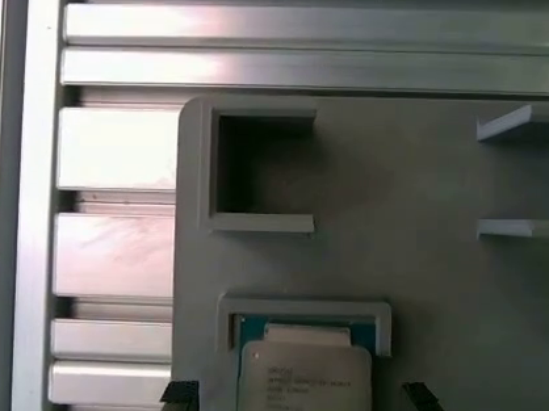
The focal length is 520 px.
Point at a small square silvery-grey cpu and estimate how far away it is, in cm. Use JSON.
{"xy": [302, 391], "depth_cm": 16.9}
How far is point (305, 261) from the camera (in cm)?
18.6
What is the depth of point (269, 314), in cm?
17.3
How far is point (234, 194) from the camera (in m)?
0.184
